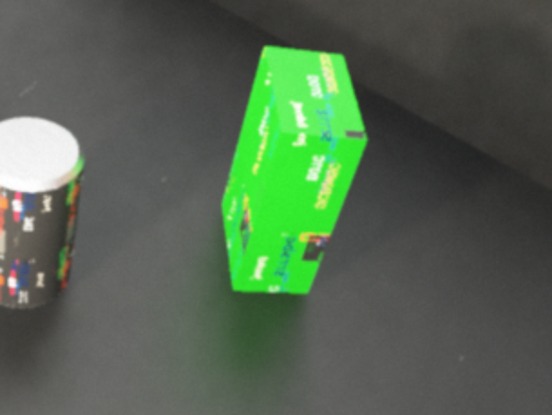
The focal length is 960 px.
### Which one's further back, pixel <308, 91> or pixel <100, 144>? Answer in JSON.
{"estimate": "pixel <100, 144>"}

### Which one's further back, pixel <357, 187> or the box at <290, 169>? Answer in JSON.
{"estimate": "pixel <357, 187>"}

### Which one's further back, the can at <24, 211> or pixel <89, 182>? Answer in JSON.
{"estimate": "pixel <89, 182>"}

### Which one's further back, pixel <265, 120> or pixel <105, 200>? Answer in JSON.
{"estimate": "pixel <105, 200>"}

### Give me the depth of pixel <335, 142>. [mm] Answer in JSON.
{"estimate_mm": 632}

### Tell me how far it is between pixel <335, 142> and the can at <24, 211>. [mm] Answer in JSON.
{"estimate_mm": 201}

